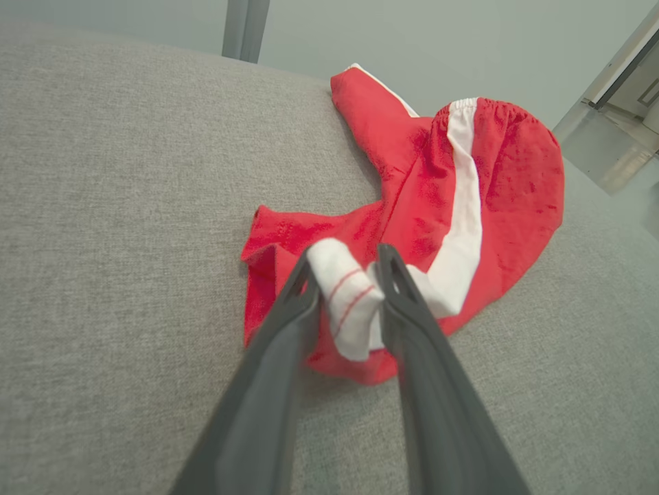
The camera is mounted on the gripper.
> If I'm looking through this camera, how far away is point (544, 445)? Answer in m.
0.165 metres
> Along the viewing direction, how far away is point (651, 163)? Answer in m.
2.470 metres
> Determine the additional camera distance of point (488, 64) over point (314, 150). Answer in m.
0.513 metres
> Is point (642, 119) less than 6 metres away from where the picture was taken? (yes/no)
yes
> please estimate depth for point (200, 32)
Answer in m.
0.520 metres
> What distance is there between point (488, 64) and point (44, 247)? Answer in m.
0.901 metres
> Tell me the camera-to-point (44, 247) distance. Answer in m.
0.133 metres
